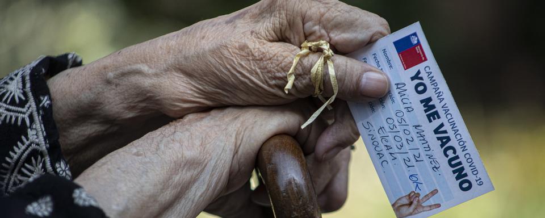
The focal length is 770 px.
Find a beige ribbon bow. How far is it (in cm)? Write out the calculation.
Position in the image: (315, 74)
Edge pixels: (314, 41), (315, 118)
Apparent size = sqrt((315 - 314)**2 + (118 - 41)**2) = 77 px
Real size ~ 4.0 cm
Depth = focal length * real size / apparent size = 770 * 4.0 / 77 = 40.0 cm
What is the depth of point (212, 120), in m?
0.419
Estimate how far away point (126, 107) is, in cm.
43.3
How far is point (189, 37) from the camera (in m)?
0.420
